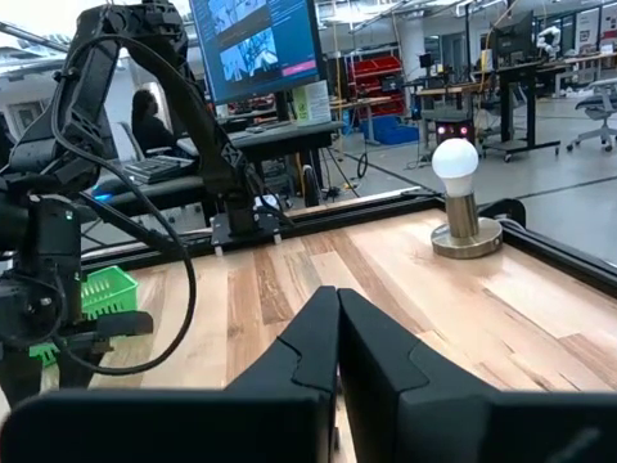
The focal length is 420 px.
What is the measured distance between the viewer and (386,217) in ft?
2.590

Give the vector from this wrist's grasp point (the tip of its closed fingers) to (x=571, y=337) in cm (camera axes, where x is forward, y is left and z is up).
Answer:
(27.4, -23.3, -7.8)

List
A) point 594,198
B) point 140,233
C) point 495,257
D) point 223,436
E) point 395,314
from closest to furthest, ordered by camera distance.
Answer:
1. point 223,436
2. point 395,314
3. point 495,257
4. point 140,233
5. point 594,198

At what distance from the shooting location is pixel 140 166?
54.82 inches

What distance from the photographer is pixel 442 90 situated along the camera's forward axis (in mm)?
4637

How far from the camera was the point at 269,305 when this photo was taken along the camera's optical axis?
0.532m

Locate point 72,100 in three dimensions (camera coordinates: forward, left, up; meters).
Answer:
(0.415, 0.241, 0.133)

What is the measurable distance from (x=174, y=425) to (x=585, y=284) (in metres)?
0.537

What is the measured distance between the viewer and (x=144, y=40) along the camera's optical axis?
51.3 cm

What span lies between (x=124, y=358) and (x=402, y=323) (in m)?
0.314

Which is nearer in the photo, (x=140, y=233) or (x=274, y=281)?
(x=274, y=281)

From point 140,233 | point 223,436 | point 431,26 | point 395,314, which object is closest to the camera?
point 223,436

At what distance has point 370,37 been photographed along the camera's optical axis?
4800 millimetres

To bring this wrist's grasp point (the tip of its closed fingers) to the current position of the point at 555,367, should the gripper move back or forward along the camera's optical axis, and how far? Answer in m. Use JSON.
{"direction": "forward", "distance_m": 0.241}

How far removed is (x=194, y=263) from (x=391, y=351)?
690 millimetres

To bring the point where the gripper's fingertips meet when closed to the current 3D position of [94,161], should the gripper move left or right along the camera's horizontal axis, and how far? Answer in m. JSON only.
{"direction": "left", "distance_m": 0.214}

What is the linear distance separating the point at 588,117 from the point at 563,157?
2.784 feet

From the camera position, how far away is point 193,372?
0.420m

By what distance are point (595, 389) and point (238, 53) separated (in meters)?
1.253

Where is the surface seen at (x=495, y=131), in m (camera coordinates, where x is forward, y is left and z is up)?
(5.022, -2.238, 1.193)

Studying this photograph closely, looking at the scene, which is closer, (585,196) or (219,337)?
(219,337)

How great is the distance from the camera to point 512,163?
171.23 inches

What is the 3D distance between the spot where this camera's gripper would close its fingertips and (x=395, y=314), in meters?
0.376

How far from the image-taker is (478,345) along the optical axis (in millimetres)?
393

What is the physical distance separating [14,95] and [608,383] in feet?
16.829

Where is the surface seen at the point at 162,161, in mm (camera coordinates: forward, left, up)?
(1394, 495, 237)

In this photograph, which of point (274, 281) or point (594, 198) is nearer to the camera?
point (274, 281)
